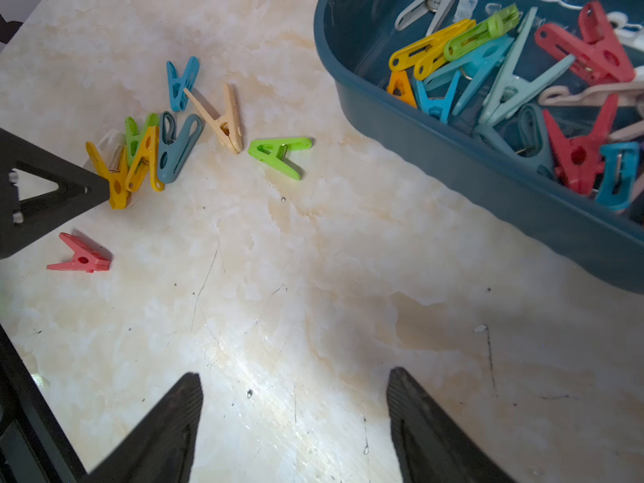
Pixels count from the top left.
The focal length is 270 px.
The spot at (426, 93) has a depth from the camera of 187 millimetres.
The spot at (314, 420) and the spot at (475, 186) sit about 156 millimetres from each other.
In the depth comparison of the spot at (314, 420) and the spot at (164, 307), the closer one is the spot at (314, 420).
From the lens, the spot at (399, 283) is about 178 millimetres away.
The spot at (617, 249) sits 122 millimetres from the camera.
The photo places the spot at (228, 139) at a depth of 204 millimetres.
